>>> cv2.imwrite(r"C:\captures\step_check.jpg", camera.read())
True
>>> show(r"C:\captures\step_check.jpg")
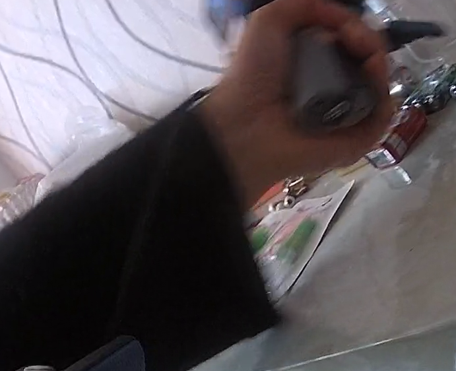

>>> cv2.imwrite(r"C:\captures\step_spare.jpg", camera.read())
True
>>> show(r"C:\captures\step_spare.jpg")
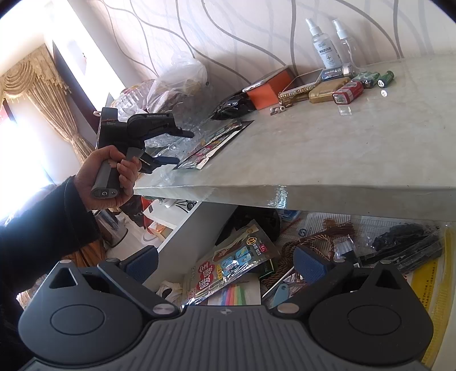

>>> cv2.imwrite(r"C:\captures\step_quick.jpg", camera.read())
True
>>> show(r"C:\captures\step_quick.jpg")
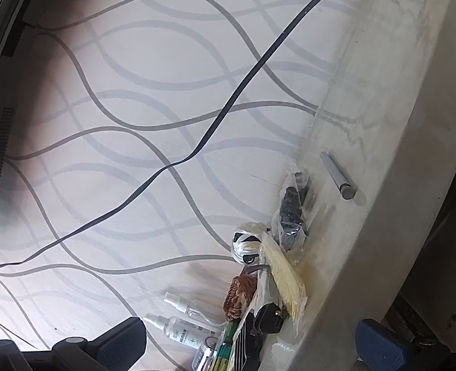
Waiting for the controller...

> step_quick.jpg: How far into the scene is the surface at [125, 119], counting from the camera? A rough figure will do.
~52cm
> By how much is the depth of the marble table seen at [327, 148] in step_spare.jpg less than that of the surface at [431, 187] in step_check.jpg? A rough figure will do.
6cm
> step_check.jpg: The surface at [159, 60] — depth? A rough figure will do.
~64cm
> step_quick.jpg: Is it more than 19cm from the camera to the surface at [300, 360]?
nope
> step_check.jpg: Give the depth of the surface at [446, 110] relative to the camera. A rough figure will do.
~30cm
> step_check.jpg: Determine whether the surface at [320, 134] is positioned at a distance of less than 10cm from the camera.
nope
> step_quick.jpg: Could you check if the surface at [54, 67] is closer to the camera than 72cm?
yep
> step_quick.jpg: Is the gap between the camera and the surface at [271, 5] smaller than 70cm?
yep
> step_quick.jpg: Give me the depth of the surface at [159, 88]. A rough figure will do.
~51cm
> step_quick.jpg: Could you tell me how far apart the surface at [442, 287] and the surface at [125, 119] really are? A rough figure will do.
~50cm
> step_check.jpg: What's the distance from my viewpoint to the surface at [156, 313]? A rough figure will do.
~23cm
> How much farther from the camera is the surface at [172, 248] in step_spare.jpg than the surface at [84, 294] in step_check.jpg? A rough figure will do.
12cm
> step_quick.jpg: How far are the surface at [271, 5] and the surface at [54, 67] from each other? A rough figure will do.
~39cm
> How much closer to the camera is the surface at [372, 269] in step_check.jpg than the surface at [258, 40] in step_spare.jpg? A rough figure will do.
21cm
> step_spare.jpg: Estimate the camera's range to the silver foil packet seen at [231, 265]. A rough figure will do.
~29cm
